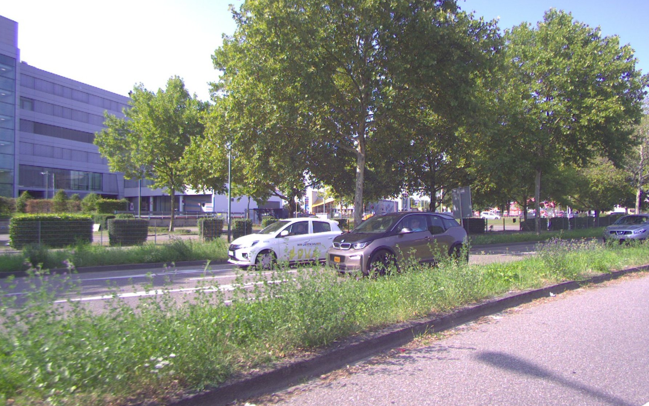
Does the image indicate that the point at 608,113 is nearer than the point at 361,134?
No

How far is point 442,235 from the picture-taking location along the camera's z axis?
9.15 meters

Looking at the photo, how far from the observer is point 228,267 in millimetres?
10108

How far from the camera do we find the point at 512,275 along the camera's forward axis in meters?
6.52

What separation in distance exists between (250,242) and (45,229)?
13.4m

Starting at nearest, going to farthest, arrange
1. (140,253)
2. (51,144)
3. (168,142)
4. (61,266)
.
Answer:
(61,266)
(140,253)
(168,142)
(51,144)

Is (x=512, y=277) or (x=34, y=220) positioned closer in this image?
(x=512, y=277)

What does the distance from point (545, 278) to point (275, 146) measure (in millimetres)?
14957

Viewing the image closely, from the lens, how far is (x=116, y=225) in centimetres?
1869

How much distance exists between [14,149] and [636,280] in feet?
234

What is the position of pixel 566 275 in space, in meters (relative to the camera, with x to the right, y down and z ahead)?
(4.84, 1.39, 7.17)

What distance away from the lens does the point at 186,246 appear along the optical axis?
12971 mm

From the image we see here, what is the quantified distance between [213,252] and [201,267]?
161 centimetres

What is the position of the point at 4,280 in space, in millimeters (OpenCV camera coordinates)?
(-7581, 1749, 8369)

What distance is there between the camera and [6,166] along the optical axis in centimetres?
5330

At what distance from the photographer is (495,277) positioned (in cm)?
652

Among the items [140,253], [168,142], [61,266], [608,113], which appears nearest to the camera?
[61,266]

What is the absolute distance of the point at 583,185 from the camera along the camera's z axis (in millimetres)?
43786

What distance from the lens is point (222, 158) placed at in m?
23.6

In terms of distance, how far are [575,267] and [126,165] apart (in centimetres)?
3415

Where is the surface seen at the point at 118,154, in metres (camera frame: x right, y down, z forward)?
(-18.30, -4.11, 31.56)

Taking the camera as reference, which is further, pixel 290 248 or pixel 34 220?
pixel 34 220

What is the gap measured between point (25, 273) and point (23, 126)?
67.8 m
